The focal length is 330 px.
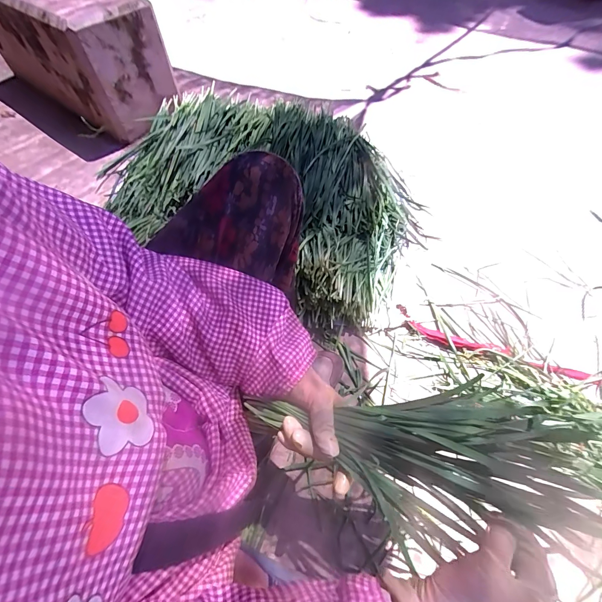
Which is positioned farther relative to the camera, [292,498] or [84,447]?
[292,498]

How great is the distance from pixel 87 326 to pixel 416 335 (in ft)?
2.10

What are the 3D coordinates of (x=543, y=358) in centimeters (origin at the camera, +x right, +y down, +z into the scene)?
(49.8, 11.7, 67.3)

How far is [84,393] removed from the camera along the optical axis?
18.6 centimetres

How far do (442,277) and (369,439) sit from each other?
1.946 ft

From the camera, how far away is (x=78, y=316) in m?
0.21

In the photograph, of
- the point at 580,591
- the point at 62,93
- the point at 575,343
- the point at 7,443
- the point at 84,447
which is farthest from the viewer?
the point at 62,93

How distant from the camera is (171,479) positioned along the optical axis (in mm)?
265

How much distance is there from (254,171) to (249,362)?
228mm

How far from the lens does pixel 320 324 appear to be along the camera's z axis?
0.72 metres

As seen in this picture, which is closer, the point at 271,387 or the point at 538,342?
the point at 271,387

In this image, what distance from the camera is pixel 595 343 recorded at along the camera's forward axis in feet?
2.31

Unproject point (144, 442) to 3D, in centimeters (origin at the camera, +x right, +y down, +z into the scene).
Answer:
(-9.8, 8.8, 21.4)

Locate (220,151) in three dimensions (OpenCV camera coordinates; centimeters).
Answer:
(-19.0, -35.6, 78.5)

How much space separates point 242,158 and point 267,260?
132 mm

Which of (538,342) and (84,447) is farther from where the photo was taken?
(538,342)

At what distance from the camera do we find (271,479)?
58.0cm

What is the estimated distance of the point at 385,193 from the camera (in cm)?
82.0

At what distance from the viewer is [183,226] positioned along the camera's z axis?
0.41 metres

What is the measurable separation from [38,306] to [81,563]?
132 mm

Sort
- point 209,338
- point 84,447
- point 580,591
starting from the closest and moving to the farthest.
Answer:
point 84,447, point 209,338, point 580,591

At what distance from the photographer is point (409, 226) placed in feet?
2.88

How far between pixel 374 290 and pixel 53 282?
2.109ft
